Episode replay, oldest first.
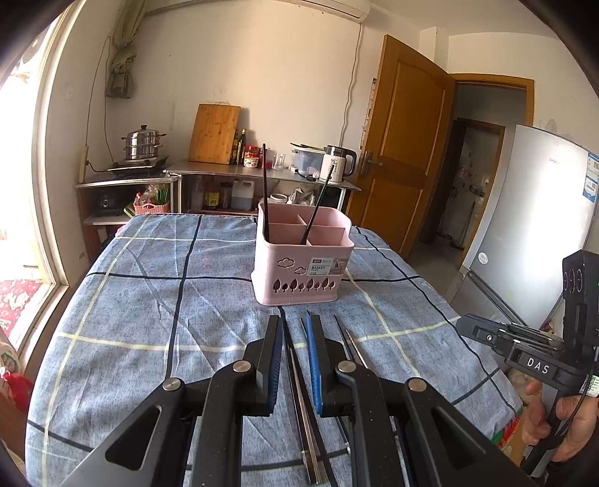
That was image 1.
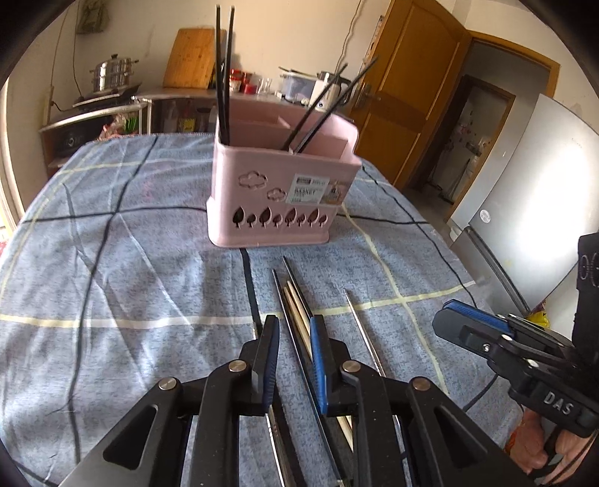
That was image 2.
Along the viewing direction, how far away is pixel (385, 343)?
0.206m.

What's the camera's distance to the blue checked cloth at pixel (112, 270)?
0.170m.

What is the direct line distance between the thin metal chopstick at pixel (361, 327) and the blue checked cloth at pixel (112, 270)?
0.250m.

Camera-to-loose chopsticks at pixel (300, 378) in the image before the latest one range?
0.258m.

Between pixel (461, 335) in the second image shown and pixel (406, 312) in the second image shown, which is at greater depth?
Pixel (406, 312) in the second image shown.

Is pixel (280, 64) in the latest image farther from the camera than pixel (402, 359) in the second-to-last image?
Yes.

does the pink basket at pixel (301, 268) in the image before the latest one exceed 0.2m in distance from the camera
Yes.

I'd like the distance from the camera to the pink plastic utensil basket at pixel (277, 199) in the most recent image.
0.220m.

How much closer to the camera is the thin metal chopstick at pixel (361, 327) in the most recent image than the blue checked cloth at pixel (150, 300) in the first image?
0.099m.

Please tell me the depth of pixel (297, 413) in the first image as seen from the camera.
0.216m.

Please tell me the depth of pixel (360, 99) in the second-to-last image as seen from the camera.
1.488m.

